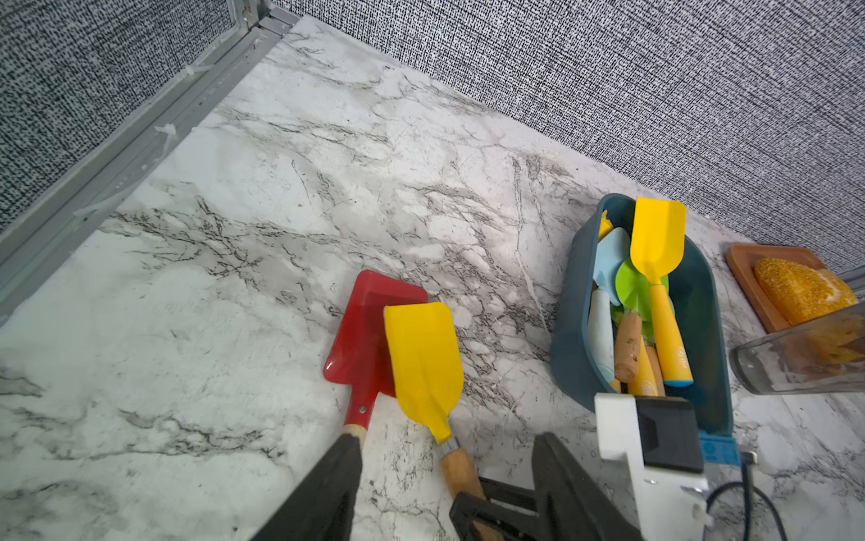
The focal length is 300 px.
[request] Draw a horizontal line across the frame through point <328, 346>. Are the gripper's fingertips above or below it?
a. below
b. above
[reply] a
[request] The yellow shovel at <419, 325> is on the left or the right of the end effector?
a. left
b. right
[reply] a
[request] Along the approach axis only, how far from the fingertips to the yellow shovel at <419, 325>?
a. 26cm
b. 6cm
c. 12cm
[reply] c
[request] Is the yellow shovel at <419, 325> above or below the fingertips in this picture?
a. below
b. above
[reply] b
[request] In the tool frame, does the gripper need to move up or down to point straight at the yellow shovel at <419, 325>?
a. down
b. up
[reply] a
